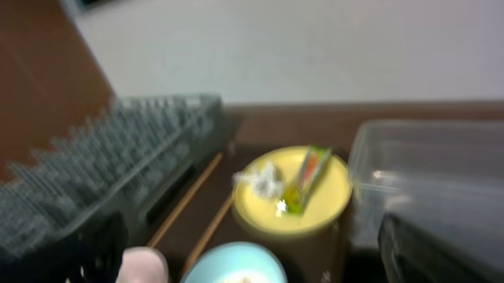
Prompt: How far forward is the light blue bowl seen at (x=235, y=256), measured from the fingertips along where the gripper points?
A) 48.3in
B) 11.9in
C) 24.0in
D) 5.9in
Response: D

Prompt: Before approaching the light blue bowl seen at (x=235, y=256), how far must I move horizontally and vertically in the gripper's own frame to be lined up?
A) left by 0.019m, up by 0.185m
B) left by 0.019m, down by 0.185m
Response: B

